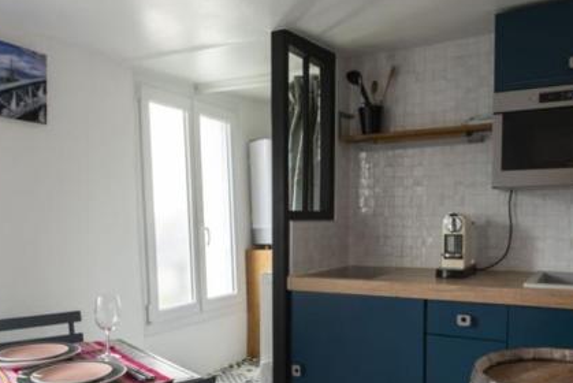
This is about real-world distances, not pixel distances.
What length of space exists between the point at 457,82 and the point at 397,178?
59cm

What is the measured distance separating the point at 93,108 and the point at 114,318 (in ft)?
4.54

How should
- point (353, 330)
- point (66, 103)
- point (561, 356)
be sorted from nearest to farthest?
point (561, 356) < point (353, 330) < point (66, 103)

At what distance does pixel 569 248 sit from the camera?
7.87ft

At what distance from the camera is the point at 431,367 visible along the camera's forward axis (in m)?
2.11

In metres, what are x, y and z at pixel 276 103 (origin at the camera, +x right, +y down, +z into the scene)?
(-0.04, -0.39, 2.45)

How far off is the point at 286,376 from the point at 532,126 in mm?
1654

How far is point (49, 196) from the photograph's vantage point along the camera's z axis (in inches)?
103

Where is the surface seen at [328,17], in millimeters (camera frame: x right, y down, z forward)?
(204, -772, 2440)

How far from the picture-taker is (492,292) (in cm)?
200

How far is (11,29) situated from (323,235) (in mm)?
1800

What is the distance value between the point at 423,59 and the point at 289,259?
1.32m

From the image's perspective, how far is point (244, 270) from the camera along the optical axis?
403cm

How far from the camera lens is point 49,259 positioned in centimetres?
257

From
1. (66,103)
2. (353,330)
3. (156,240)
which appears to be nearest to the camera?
(353,330)

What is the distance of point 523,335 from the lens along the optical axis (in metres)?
1.92

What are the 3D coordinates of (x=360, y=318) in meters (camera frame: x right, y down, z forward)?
(0.35, 0.61, 2.30)

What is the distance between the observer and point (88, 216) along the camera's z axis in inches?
110

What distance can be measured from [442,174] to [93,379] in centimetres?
203

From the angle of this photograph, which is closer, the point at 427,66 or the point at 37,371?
the point at 37,371

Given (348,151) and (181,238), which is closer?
(348,151)

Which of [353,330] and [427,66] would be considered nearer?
[353,330]

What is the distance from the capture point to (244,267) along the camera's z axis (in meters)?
4.03
